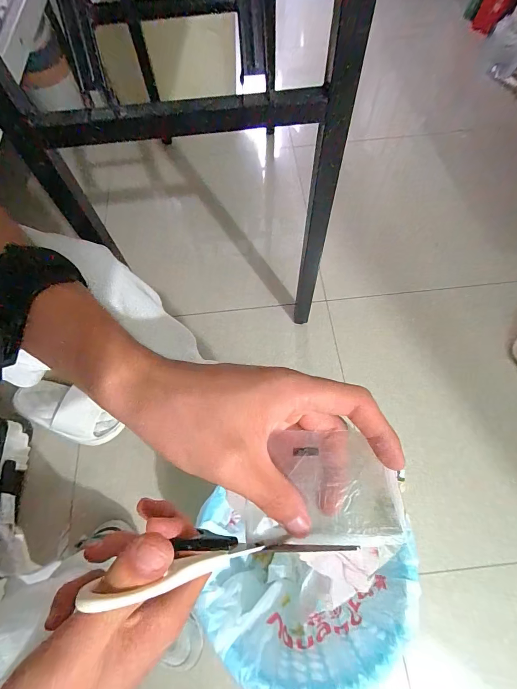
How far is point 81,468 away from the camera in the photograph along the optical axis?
2.362ft

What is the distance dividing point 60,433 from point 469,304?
100.7 cm

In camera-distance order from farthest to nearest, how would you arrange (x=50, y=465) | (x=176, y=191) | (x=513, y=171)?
(x=513, y=171) → (x=176, y=191) → (x=50, y=465)

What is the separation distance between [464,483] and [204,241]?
91.2 cm

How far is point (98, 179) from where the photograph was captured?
1038mm

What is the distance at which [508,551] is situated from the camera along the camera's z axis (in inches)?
25.01

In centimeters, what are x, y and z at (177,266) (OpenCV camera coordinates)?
(-24.8, -23.9, 102.6)

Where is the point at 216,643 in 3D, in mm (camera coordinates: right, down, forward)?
(-49, 348, 389)

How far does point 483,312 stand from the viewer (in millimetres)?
822

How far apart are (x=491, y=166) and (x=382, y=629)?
1497mm

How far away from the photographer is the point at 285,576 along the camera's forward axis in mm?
532

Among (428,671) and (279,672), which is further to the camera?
(428,671)

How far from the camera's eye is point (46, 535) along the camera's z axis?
65.8cm

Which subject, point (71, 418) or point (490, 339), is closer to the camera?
point (71, 418)

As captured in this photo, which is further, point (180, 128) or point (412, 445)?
point (412, 445)

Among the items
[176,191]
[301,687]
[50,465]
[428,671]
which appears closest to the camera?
[301,687]

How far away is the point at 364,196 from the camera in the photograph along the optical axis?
1.299 meters

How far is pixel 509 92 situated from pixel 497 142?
0.553 ft

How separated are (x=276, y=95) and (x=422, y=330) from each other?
2.128 ft

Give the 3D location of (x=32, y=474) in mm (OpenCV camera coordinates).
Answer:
(-488, 280, 721)

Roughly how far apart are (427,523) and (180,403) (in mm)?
688

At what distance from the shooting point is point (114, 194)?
40.92 inches

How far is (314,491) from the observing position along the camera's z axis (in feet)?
0.601
